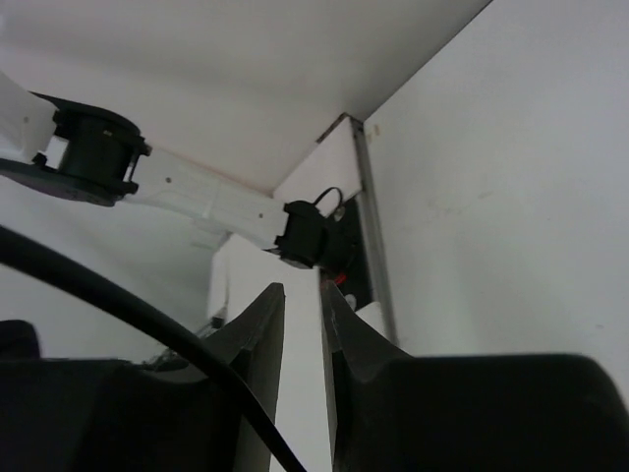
Could you estimate how far pixel (x=556, y=121) is from the camera? I need it in metres. Leave out the unit.
0.404
camera distance: pixel (x=169, y=148) less than pixel (x=502, y=128)? Yes or no?
no
please estimate depth for pixel (x=453, y=126)
I need it in metres. Leave out the unit.
0.526
Can you tell me which is farther away, pixel (x=85, y=74) or pixel (x=93, y=453)?
pixel (x=85, y=74)
